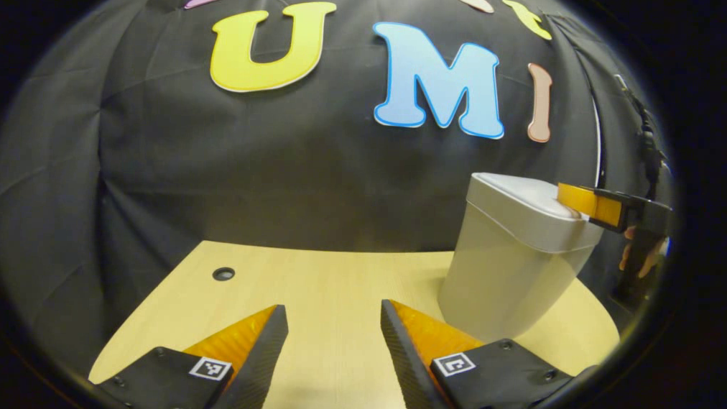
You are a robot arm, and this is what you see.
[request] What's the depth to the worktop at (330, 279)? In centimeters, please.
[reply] 50 centimeters
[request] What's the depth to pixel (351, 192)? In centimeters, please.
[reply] 56 centimeters
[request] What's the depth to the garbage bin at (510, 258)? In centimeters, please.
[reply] 25 centimeters
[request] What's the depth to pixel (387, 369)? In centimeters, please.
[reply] 28 centimeters
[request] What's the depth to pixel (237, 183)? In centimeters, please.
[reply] 51 centimeters
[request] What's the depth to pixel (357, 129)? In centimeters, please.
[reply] 51 centimeters
